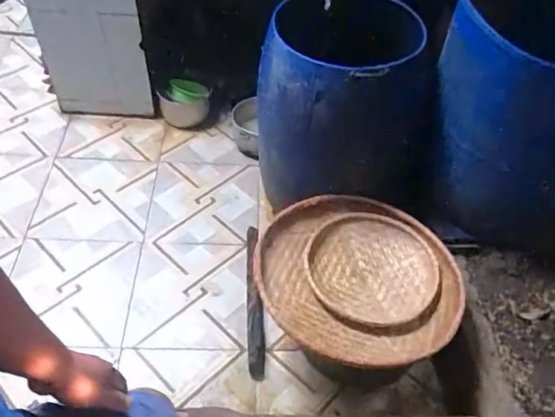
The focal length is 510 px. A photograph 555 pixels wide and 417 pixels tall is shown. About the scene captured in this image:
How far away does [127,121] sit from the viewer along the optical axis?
2.149 metres

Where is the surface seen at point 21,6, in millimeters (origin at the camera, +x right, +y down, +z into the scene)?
(-1254, -988, 2511)

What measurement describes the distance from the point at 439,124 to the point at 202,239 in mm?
935

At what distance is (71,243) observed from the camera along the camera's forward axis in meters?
1.791

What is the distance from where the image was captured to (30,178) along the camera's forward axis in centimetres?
197.4

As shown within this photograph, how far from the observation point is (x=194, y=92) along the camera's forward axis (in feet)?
6.974

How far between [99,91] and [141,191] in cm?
47.9

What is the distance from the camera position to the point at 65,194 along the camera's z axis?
1.942 metres

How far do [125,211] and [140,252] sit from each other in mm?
191

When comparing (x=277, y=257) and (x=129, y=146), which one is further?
(x=129, y=146)

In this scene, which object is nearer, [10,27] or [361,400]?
[361,400]

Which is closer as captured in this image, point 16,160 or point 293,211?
point 293,211

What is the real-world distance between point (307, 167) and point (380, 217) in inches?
10.51

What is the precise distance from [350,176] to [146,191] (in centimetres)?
84.7

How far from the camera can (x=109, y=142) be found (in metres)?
2.098

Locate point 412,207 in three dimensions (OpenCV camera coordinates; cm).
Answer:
(42.7, -0.4, 162.5)

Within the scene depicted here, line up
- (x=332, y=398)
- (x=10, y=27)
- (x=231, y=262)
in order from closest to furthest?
(x=332, y=398), (x=231, y=262), (x=10, y=27)

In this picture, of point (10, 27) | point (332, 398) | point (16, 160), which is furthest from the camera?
point (10, 27)

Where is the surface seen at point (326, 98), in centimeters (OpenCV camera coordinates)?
(13.0, -28.8, 134.8)

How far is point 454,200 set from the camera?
1.589 meters

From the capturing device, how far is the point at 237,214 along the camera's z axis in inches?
76.46

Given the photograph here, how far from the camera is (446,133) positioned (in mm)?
1449

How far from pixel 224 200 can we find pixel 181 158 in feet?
0.916
